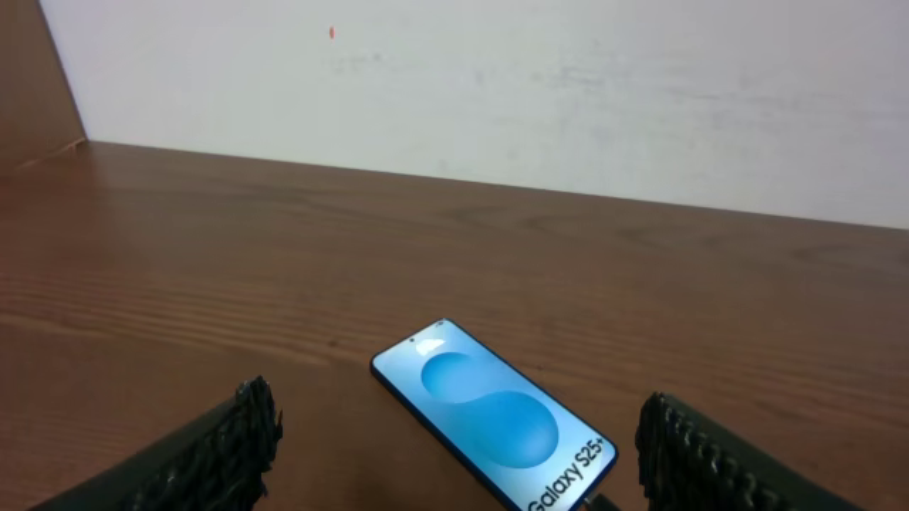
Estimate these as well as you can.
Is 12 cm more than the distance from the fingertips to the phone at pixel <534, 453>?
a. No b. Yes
a. No
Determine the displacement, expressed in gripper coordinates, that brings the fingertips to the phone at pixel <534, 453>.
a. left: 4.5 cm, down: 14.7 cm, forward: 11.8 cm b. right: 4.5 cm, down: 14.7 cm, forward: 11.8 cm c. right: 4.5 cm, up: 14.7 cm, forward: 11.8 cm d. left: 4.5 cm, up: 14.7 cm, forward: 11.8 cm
b. right: 4.5 cm, down: 14.7 cm, forward: 11.8 cm
